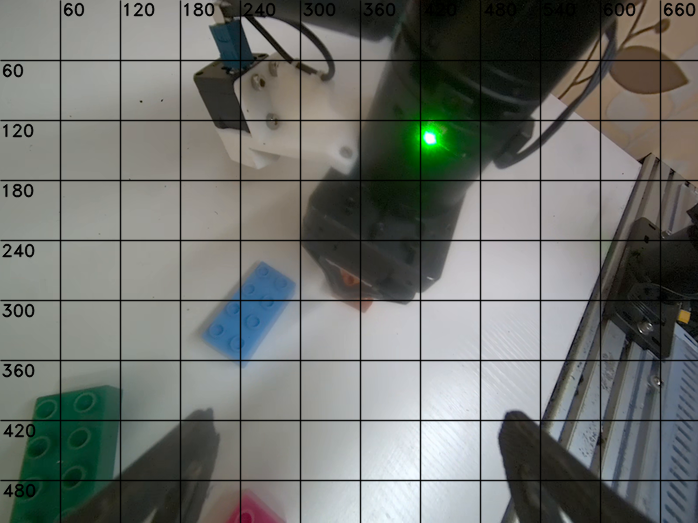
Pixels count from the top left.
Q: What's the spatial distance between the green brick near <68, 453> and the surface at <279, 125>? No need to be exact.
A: Around 19 centimetres.
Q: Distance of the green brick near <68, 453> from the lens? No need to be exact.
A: Around 15 centimetres.
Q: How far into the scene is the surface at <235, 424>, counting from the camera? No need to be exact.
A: Around 19 centimetres.
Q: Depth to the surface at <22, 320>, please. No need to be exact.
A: Around 19 centimetres.
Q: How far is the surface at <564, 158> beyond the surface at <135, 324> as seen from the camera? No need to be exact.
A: Around 21 centimetres.
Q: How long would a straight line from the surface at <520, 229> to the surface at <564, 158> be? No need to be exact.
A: Around 18 centimetres.
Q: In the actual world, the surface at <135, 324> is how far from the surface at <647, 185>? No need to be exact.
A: Around 67 centimetres.
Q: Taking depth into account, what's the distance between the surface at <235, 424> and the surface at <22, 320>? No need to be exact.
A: Around 14 centimetres.
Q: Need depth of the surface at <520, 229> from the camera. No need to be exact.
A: Around 33 centimetres.
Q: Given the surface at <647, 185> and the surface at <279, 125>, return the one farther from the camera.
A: The surface at <647, 185>.
